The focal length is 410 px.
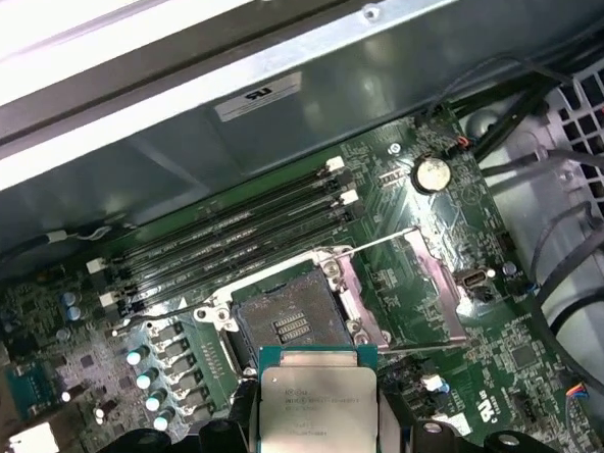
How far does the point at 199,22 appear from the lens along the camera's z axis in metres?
0.096

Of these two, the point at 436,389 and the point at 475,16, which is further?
the point at 436,389

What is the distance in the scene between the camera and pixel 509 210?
264 mm

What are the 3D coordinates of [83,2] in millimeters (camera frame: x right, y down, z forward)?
(-145, -148, 266)

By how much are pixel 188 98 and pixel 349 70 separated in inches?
2.77

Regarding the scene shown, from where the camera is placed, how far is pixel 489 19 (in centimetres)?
15.3

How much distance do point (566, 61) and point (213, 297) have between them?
0.845 ft

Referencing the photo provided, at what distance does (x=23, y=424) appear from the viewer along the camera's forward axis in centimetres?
21.7

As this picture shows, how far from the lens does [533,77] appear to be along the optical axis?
0.266 meters

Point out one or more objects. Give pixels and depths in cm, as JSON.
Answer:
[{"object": "cpu", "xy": [316, 415], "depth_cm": 14.6}]

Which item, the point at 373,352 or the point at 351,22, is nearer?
the point at 351,22

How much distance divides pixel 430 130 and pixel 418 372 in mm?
146

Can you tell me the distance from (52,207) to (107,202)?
26mm

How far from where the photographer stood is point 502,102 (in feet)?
0.887

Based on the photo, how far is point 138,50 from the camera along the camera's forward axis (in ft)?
0.313

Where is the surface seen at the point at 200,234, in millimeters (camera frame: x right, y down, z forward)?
(-61, 5, 243)

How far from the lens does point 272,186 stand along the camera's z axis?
0.804 ft

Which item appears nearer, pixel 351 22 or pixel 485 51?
pixel 351 22
